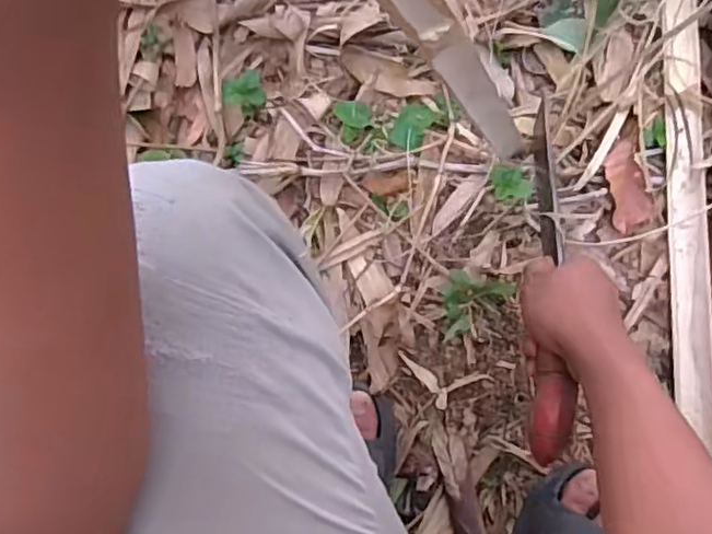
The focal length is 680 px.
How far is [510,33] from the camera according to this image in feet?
2.21

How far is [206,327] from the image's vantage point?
27.9 centimetres

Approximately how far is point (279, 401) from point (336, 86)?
0.49m

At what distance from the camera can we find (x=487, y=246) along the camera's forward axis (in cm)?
65.1

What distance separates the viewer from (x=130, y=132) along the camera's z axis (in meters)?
0.73

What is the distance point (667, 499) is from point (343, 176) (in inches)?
17.21

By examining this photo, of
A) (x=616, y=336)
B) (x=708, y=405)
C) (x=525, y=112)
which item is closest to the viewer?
(x=616, y=336)

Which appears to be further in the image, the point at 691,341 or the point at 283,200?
the point at 283,200

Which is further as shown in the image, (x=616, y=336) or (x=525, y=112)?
(x=525, y=112)

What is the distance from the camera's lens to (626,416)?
377 mm

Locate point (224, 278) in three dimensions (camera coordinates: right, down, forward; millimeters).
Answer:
(-54, 5, 283)

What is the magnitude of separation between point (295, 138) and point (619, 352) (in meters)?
0.42

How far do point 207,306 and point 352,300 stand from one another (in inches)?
15.56

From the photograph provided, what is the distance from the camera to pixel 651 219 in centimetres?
64.2

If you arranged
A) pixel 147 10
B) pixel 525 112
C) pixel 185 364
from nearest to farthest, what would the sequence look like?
1. pixel 185 364
2. pixel 525 112
3. pixel 147 10

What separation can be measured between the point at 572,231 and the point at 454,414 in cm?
21.3

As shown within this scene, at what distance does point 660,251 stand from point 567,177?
0.12 metres

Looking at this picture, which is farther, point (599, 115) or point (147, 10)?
point (147, 10)

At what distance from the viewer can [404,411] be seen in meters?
0.65

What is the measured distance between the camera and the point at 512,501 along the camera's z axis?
2.097 ft

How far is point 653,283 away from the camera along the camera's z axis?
64.1 cm

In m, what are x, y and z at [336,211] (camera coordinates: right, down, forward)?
(-0.020, -0.055, 0.681)

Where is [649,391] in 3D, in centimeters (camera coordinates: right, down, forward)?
(17.1, 7.2, 38.7)
